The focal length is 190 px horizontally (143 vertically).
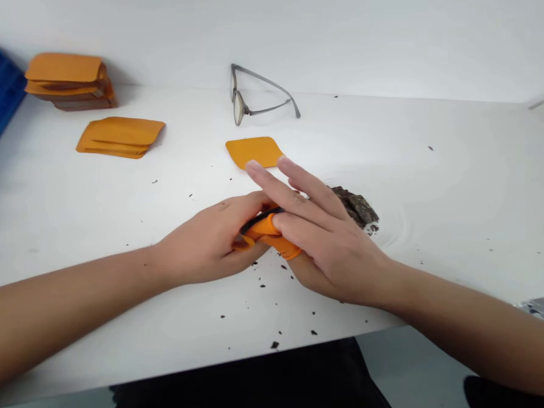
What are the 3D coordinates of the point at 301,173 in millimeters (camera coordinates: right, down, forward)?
(21, -29, 140)

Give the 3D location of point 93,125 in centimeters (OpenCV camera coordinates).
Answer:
(-24.2, -14.0, 23.3)

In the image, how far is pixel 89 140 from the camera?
0.219 meters

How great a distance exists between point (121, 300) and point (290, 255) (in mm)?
135

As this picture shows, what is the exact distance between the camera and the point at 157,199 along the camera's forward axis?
21.1cm

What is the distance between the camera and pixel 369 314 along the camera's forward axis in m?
0.206

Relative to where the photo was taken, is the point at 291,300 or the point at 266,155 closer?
the point at 291,300

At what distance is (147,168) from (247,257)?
0.653ft

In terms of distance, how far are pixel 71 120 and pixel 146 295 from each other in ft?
1.050

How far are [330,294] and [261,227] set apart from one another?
80 millimetres

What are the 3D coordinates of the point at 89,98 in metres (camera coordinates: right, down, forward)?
(-0.242, -0.186, 0.228)

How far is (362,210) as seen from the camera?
253mm

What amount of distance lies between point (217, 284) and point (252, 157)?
215 mm

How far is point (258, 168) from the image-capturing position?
0.131 m

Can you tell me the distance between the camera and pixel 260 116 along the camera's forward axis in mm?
322

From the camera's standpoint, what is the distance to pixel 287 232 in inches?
4.91

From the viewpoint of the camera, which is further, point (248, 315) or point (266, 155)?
point (266, 155)

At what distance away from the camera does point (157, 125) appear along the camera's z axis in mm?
253

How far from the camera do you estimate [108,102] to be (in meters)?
0.248

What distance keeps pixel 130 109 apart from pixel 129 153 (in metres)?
0.108

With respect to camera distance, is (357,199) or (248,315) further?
(357,199)
